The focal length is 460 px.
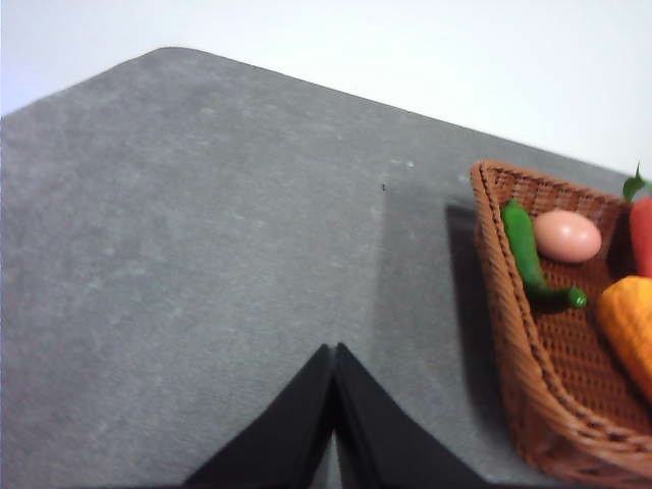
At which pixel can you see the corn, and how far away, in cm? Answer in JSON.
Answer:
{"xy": [630, 331], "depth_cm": 30.6}

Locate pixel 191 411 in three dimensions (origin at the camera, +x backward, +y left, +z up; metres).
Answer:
(-0.229, 0.070, -0.082)

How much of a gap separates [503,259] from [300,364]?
0.142 metres

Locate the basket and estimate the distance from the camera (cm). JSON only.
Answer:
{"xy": [508, 335], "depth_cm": 23.9}

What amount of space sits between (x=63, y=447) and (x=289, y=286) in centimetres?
15.9

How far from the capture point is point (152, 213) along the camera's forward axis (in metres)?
0.349

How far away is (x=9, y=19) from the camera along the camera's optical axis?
69.9cm

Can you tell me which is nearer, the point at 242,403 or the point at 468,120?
the point at 242,403

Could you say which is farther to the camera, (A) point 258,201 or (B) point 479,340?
(A) point 258,201

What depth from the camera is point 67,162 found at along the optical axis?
0.376 meters

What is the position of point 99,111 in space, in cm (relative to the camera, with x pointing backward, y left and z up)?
(-46.3, 23.3, 13.3)

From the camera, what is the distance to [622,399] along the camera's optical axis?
0.297 meters

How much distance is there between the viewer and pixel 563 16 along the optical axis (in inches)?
24.77

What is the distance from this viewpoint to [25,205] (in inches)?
12.65

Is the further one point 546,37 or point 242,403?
point 546,37

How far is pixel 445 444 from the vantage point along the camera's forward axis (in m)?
0.249

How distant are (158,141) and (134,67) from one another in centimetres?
20.5

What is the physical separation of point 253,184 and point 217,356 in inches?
7.83

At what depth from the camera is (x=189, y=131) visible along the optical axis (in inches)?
18.74
